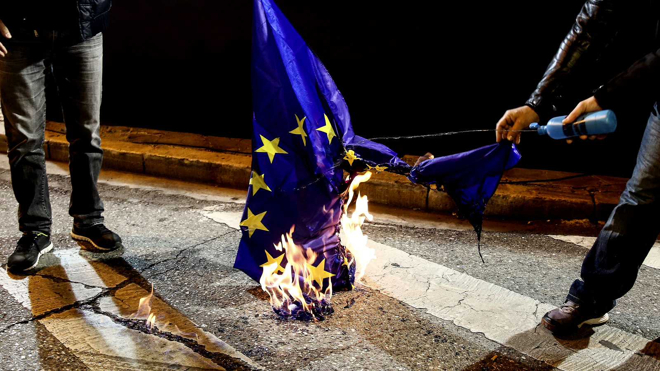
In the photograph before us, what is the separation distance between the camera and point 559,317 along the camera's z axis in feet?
8.45

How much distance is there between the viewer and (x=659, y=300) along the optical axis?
2.96 meters

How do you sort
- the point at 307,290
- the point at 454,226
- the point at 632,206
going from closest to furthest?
the point at 632,206, the point at 307,290, the point at 454,226

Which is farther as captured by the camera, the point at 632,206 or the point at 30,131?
the point at 30,131

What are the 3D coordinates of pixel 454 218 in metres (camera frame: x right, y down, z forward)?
(1.04, 0.28, 4.28)

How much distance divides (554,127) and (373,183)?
2.42 meters

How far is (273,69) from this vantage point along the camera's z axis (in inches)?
101

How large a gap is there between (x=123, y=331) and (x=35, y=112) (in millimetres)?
1485

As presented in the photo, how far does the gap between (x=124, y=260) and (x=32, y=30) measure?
1477 mm

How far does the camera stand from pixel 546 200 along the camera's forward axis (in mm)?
4238

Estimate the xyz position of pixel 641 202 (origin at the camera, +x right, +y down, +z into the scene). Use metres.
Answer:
(1.42, 0.08, 2.33)

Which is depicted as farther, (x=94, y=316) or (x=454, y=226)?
(x=454, y=226)

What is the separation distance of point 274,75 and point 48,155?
430 cm

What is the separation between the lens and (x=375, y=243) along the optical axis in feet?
12.1

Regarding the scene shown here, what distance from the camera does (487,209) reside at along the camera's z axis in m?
4.34

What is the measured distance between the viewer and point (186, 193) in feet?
15.7

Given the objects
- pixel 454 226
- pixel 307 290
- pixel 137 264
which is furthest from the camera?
pixel 454 226

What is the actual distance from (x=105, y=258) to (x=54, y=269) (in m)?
0.30

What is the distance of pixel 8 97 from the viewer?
2971mm

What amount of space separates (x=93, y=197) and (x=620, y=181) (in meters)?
4.43

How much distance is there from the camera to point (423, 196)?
4.46m

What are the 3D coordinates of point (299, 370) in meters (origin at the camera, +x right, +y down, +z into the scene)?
(-0.13, 0.82, 2.26)
